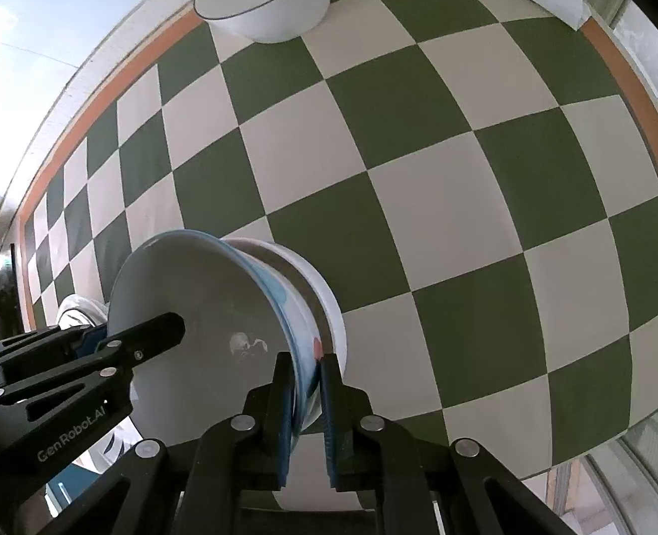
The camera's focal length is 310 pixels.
**Which is closer to where the photo was taken from, point [381, 269] or the held bowl located at [217, 313]?**
the held bowl located at [217, 313]

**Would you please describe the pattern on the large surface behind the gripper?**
Green and cream checks

**What depth does the camera see point [392, 269] at?**
about 18.7 cm

**what is the distance from camera to point [369, 24] minus the distance to point [154, 417]**
about 5.7 cm

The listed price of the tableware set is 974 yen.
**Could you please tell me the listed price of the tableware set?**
974 yen

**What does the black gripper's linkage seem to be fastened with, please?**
Metal screws or bolts

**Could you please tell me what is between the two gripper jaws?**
The rim of a pale bowl is between the gripper jaws.

